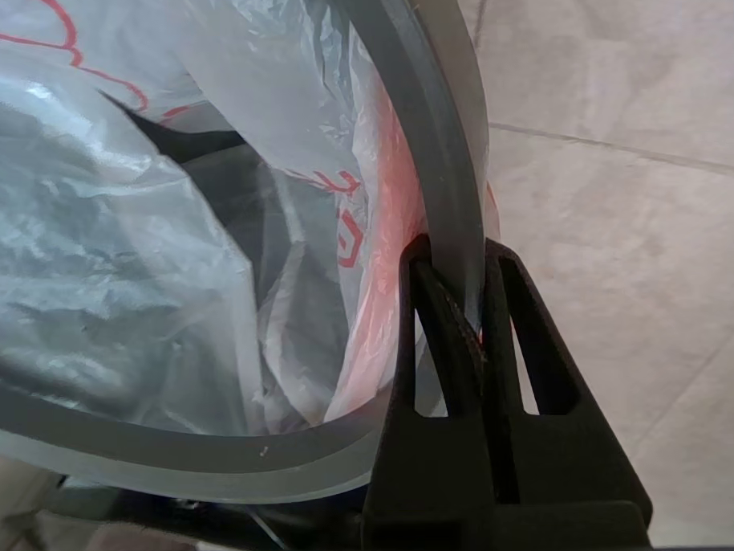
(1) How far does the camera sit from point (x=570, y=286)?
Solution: 19.1 in
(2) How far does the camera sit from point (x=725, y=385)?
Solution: 20.7 in
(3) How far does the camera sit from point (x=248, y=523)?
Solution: 17.1 in
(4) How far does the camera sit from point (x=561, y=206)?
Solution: 16.7 in
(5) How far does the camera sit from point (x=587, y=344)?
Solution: 21.0 in
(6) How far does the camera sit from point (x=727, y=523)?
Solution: 28.6 in
